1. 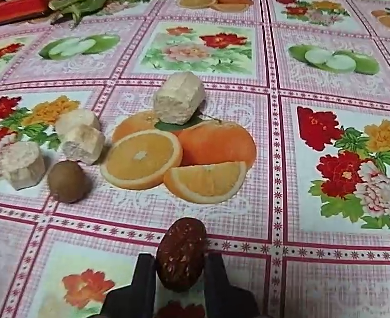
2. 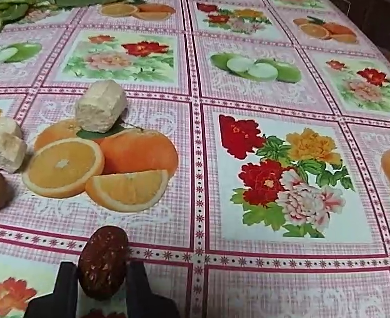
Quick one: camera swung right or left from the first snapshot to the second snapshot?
right
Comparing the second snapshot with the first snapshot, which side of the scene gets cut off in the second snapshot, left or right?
left
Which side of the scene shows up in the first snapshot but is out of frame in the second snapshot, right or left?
left
